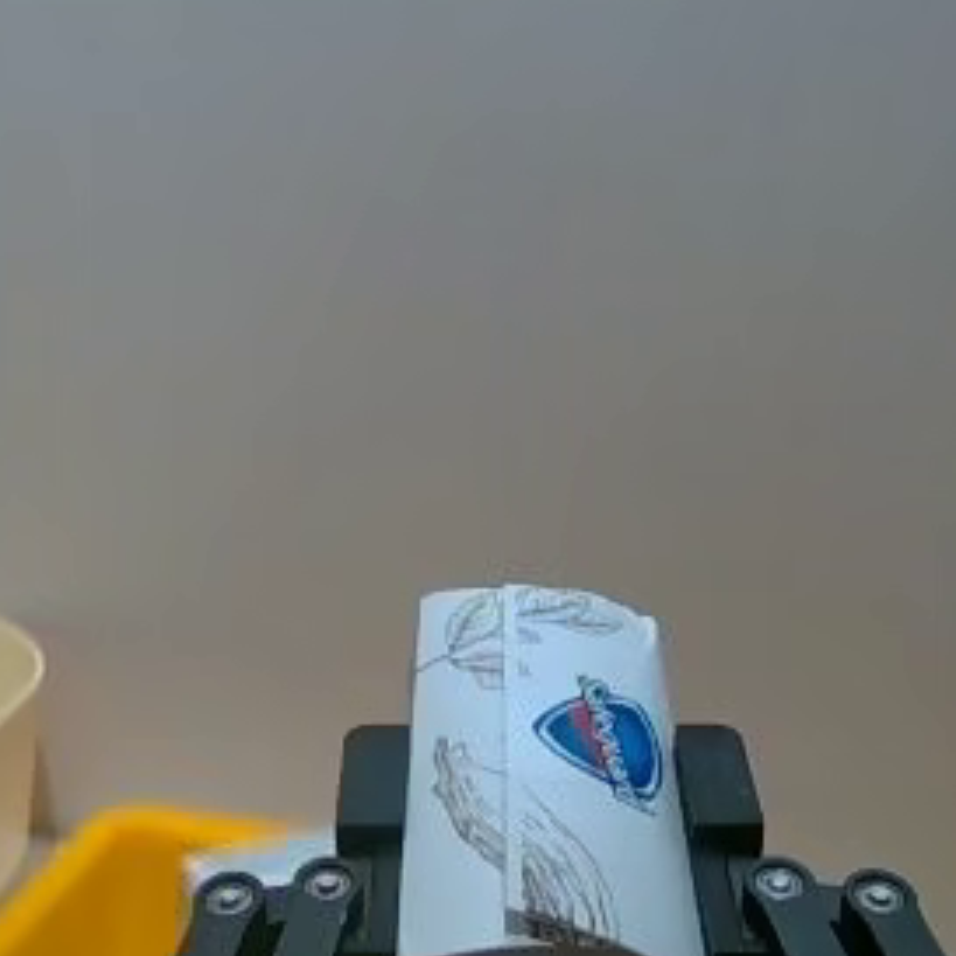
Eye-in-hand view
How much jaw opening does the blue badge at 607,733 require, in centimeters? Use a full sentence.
The real width of the blue badge at 607,733 is roughly 1.4 centimeters.

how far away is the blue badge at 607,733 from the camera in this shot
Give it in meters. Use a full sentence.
The camera sees the blue badge at 607,733 at a depth of 0.163 meters.

